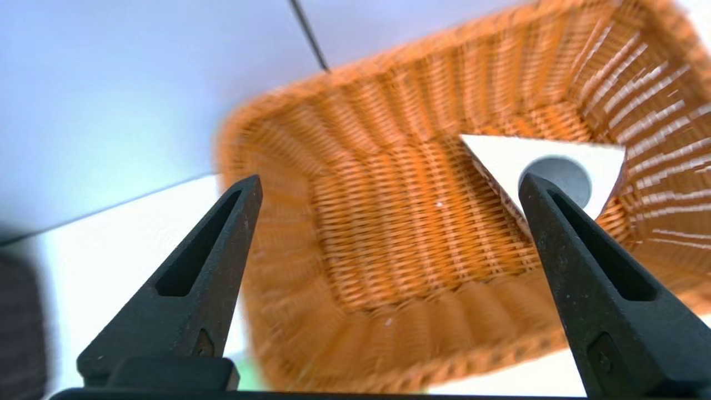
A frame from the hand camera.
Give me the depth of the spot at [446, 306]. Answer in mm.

249 mm.

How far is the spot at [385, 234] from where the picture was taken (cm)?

It's 28.9 cm away.

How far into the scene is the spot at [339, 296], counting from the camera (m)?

Somewhere near 0.283 m.

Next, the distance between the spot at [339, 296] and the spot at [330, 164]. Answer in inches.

Close to 4.3 in.

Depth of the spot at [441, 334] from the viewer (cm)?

21.5 cm.

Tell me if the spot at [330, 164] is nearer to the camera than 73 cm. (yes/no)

yes

